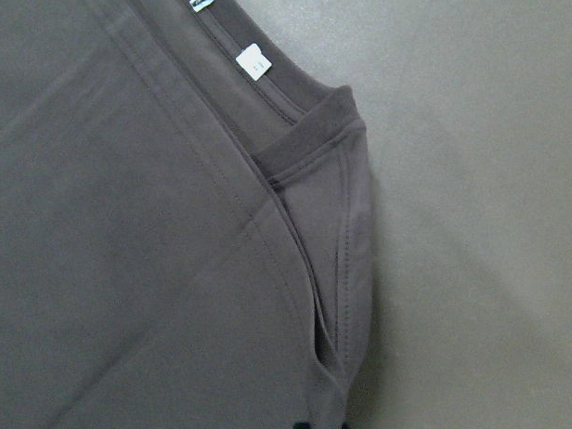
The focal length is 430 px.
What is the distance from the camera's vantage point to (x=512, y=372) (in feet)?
0.595

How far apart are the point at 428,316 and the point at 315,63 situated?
0.138 metres

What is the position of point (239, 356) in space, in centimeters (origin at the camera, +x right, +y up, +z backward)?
(-2.3, -6.9, -21.0)

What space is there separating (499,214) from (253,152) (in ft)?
0.396

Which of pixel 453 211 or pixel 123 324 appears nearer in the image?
pixel 453 211

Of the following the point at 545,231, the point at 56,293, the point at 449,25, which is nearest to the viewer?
the point at 545,231

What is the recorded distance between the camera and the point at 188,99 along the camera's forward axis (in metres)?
0.234

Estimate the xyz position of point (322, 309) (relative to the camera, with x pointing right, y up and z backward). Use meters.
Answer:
(0.017, -0.044, -0.196)

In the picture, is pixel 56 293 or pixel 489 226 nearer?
pixel 489 226

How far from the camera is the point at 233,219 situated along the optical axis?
8.71 inches

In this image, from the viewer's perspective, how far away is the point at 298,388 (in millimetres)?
199

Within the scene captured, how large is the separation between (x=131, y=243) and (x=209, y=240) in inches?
1.75

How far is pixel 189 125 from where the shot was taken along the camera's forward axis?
23.2cm

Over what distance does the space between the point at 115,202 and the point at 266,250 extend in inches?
3.59

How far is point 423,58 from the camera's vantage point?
8.42 inches

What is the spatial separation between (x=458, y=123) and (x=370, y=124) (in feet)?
0.135

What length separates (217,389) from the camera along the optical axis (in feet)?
0.686

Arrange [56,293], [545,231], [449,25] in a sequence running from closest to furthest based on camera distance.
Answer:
1. [545,231]
2. [449,25]
3. [56,293]

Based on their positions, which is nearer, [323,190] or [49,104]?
[323,190]

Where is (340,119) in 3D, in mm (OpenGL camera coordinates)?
(27, 47, -211)

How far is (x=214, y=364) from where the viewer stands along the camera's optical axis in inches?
8.32

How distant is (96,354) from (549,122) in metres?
0.250

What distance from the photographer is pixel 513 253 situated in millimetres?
189
